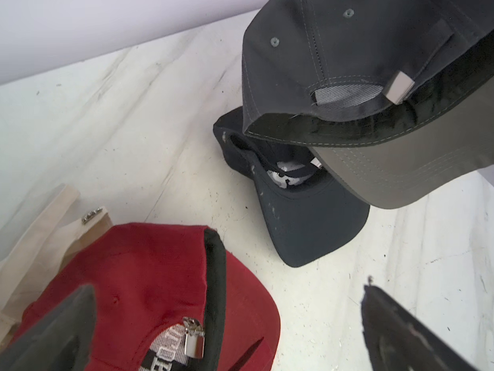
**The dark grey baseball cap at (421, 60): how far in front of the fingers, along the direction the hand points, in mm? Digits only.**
132

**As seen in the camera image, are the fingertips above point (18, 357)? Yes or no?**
Yes

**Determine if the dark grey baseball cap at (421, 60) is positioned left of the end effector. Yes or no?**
No

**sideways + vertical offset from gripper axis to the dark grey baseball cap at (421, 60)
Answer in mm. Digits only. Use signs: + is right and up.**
(134, 56)

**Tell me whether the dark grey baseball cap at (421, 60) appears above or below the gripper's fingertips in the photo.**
Above

